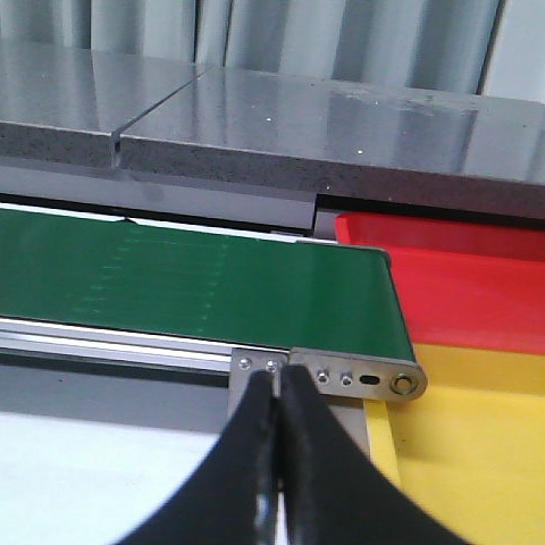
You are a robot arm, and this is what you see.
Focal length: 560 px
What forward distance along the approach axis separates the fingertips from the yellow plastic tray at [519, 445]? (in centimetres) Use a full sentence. The forward offset of the yellow plastic tray at [519, 445] from the gripper's fingertips along the gripper's axis is 20.4 cm.
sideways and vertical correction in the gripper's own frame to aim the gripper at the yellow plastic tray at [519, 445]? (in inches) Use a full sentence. The in-plane displacement from the gripper axis to the yellow plastic tray at [519, 445] amounts to 6.1 in to the right and 6.7 in down.
